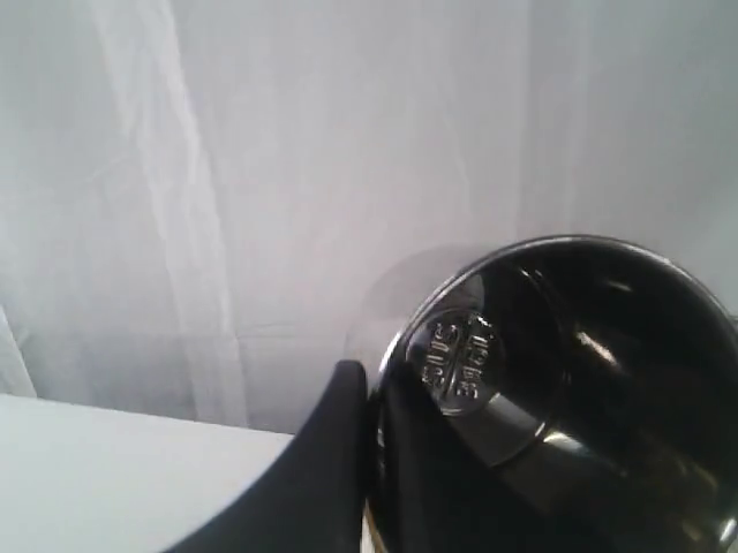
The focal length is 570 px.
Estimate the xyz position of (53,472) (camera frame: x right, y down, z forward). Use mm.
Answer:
(-283, 201, 518)

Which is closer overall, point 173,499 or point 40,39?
point 40,39

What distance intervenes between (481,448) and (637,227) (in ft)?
1.081

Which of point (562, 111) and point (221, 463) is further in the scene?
point (221, 463)

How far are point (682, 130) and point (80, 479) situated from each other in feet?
1.870

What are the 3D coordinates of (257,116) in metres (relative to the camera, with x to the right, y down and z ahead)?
(-0.085, -0.104, 0.441)

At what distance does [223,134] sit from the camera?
17.92 inches

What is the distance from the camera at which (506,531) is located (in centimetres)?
6.2

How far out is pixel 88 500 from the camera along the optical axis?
494mm

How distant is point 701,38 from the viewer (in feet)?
1.226

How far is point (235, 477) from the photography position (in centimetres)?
52.8

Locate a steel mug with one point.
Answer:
(577,381)

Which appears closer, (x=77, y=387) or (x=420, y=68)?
(x=420, y=68)

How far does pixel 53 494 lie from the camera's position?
1.630 feet

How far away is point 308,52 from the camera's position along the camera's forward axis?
40.9cm

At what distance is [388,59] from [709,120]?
228mm

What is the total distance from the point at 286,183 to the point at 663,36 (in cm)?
29.2

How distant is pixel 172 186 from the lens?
49.2 centimetres
